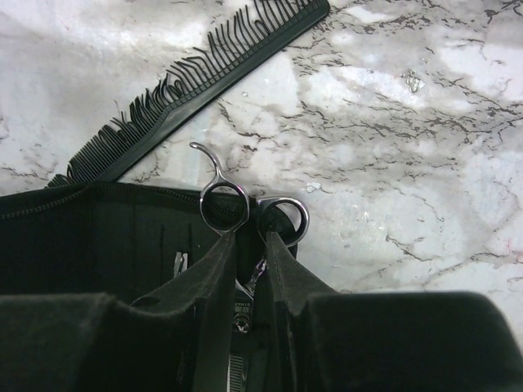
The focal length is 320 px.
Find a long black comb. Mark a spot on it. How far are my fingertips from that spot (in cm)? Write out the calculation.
Where the fingertips would meet: pixel (250, 240), depth ≈ 14.9 cm
Long black comb: pixel (242, 42), depth ≈ 14.6 cm
Ahead = object depth - fingertip depth = 14.6 - 14.9 = -0.3 cm
Right of the fingertips ≈ -0.4 cm
Down from the fingertips ≈ -9.1 cm
Straight-line distance = √(ahead² + right² + down²) = √((-0.3)² + (-0.4)² + (-9.1)²) = 9.1 cm
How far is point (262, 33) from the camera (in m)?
0.14
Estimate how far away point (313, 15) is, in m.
0.14
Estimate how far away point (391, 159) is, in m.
0.16
